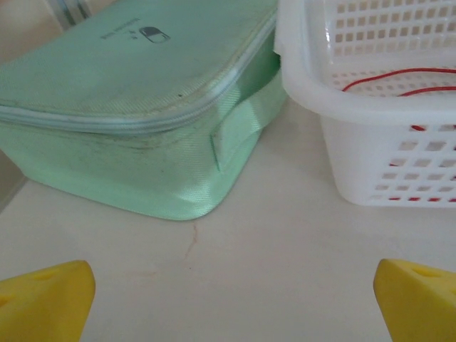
Along the camera's viewing axis, the perforated white basket at <392, 144> is 12.1 cm out.
The planar move that aligns the end effector with the perforated white basket at <392, 144> is 6.9 cm right and 3.0 cm up.
